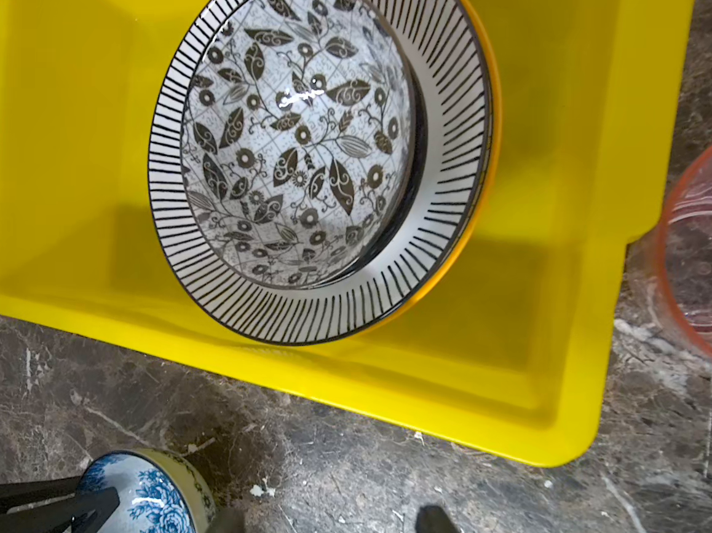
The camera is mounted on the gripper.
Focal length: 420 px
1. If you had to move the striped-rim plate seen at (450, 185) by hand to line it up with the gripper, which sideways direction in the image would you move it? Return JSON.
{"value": "left"}
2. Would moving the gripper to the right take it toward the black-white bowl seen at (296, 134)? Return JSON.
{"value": false}
